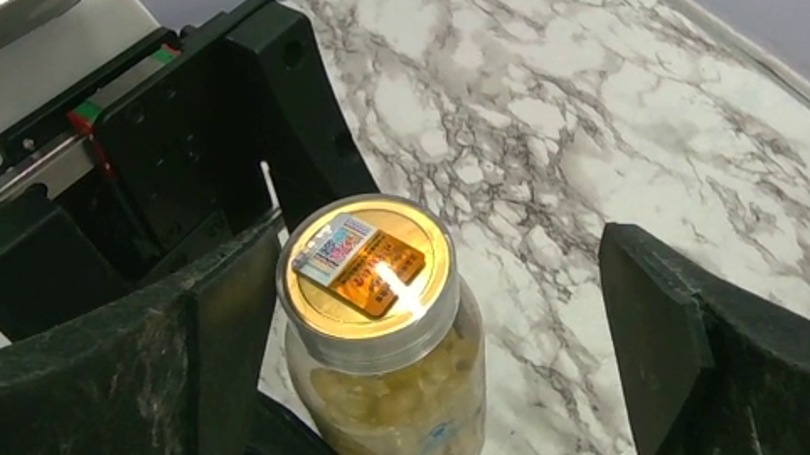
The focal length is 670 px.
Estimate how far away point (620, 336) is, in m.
0.132
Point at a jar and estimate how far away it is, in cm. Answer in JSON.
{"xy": [386, 363], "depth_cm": 14.0}
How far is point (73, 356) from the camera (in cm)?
7.7
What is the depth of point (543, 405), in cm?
42.1
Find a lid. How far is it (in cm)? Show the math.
Position in the image: (344, 337)
Opposite edges: (294, 322), (452, 243)
Size in pixels = sqrt((452 - 294)**2 + (322 - 243)**2) = 177 px
Real size ~ 3.7 cm
Depth = focal length * real size / size in pixels = 670 * 3.7 / 177 = 14.0 cm
